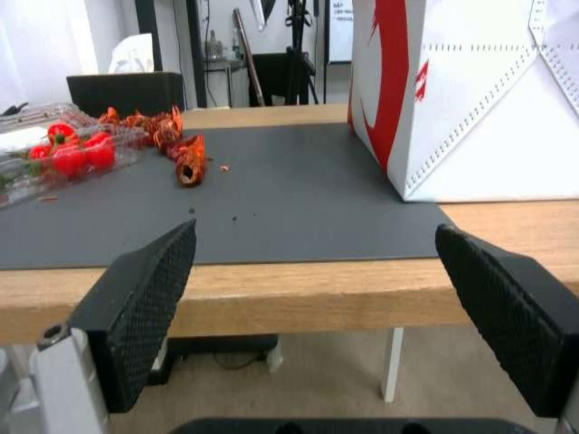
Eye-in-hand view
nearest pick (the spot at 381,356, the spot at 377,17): The spot at 377,17.
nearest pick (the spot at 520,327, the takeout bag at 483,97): The spot at 520,327.
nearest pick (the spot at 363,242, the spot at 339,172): The spot at 363,242.
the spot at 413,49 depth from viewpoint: 8.8 inches.
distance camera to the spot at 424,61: 8.4 inches.
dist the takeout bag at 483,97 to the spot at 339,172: 5.8 inches.
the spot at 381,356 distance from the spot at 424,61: 45.0 inches.
